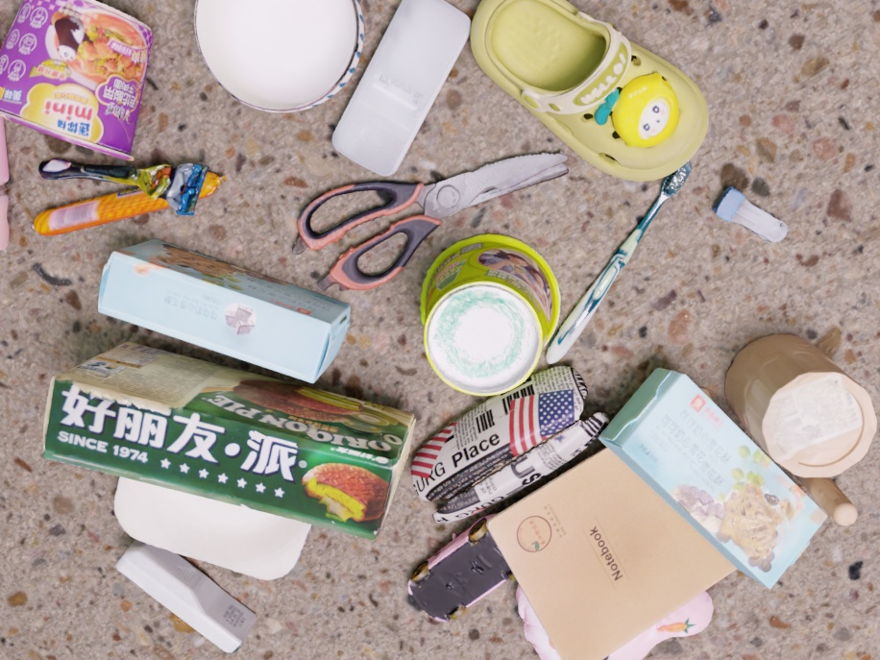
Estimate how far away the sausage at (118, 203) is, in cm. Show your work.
Edges: (33, 226), (223, 180)
Real span ≈ 15.3 cm
Span in pixels = √((223 - 33)² + (226 - 180)²) = 195 px
Focal length ≈ 880 px
Distance = focal length × real span / span in pixels = 880 × 15.3 / 195 = 69.0 cm
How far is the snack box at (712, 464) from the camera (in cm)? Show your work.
Edges: (631, 397), (800, 555)
Real span ≈ 17.8 cm
Span in pixels = √((800 - 631)² + (555 - 397)²) = 231 px
Distance = focal length × real span / span in pixels = 880 × 17.8 / 231 = 67.8 cm
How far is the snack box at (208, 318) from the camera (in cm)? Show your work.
Edges: (102, 268), (341, 347)
Real span ≈ 19.4 cm
Span in pixels = √((341 - 102)² + (347 - 268)²) = 252 px
Distance = focal length × real span / span in pixels = 880 × 19.4 / 252 = 67.7 cm
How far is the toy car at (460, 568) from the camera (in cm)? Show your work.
Edges: (414, 607), (498, 547)
Real span ≈ 8.6 cm
Span in pixels = √((498 - 414)² + (607 - 547)²) = 103 px
Distance = focal length × real span / span in pixels = 880 × 8.6 / 103 = 73.5 cm
